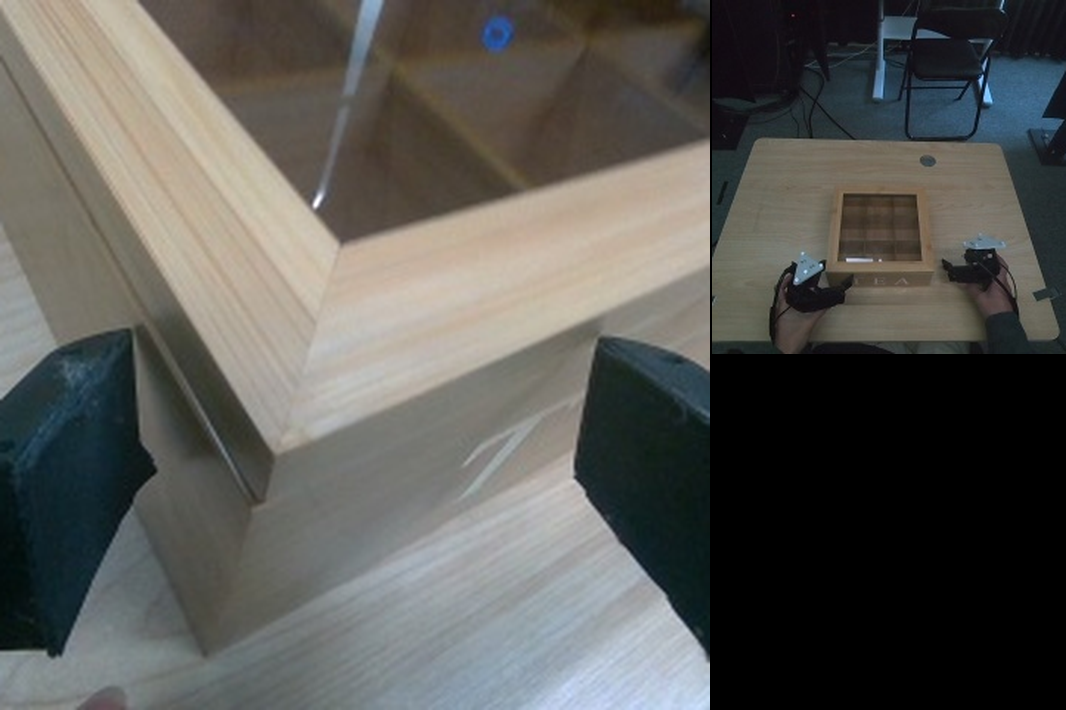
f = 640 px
**Question:** I want the one farther from the camera, point <501, 457> or point <610, 410>.
**Answer:** point <501, 457>

**Question:** How far from the box at <445, 282> is point <358, 516>?
**Answer:** about 43 millimetres

**Question:** Roughly how far is point <501, 457> from point <610, 410> in the actual scene?
**Answer:** about 41 millimetres

**Question:** Estimate the real-world distance between point <386, 459> and point <344, 681>.
**Answer:** about 73 millimetres

**Question:** What distance is point <358, 516> from the camera at?
**Answer:** about 109 millimetres

**Question:** Give the 3D distance separating point <613, 318> and point <454, 486>.
**Answer:** about 53 millimetres

**Question:** Which one is closer to the lens, point <454, 486> or the box at <445, 282>, in this image?
**Answer:** the box at <445, 282>

**Question:** So how far away from us is point <344, 681> in this picture?
**Answer:** about 133 millimetres

